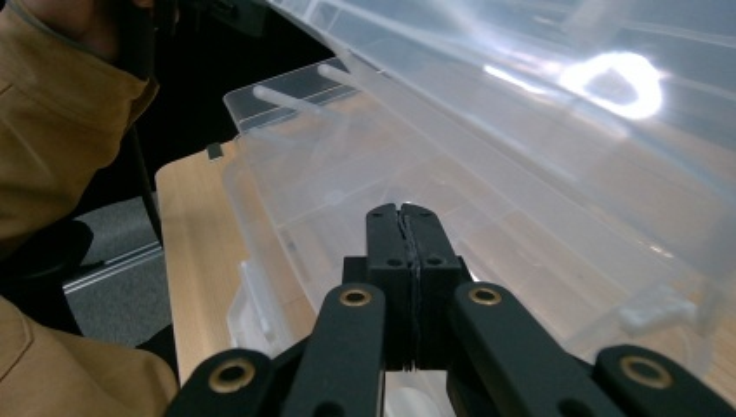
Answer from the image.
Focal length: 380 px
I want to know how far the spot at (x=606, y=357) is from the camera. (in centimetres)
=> 5.6
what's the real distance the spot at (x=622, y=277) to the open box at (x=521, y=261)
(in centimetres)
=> 5.8
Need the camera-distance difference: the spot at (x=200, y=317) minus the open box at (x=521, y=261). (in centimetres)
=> 10.8
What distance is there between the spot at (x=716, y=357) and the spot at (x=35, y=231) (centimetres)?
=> 58.3
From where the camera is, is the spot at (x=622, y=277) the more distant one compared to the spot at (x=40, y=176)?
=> no
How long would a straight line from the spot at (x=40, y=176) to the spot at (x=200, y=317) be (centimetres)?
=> 18.6
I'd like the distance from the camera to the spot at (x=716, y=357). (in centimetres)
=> 26.1
